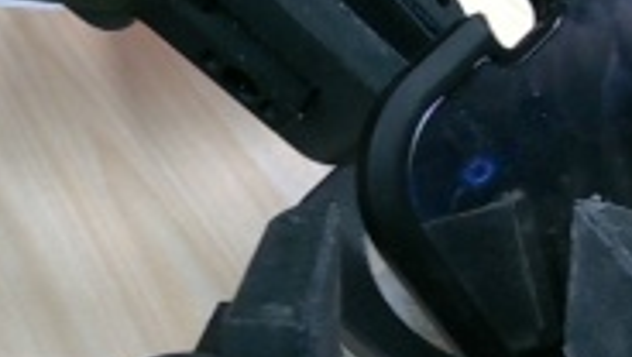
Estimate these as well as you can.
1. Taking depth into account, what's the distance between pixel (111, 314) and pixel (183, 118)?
7.4 cm
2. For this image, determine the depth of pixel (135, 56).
28.8 cm
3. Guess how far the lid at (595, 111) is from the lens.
11.9 cm
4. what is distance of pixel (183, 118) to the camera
27.2 cm
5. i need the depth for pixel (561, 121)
11.8 cm
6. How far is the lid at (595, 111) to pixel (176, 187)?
16.7 cm
